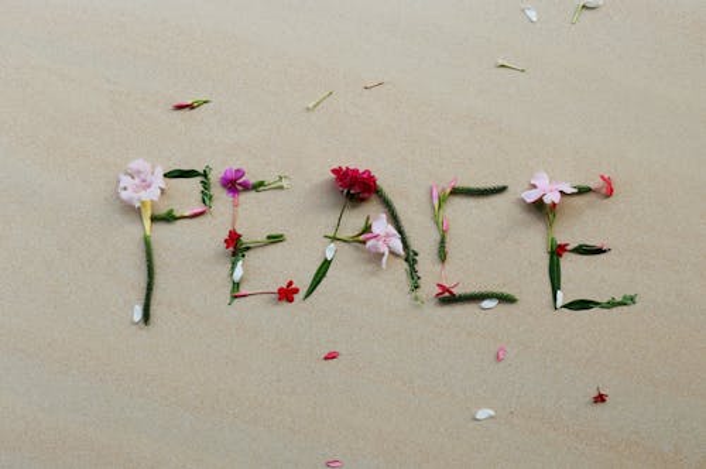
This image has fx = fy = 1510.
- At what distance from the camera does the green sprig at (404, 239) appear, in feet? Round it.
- 5 feet
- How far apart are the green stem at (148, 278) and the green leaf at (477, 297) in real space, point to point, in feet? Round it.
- 1 foot
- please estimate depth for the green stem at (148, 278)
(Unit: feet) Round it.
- 5 feet
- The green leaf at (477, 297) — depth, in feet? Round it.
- 5 feet
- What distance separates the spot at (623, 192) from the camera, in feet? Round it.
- 5 feet
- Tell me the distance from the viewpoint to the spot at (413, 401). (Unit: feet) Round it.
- 5 feet
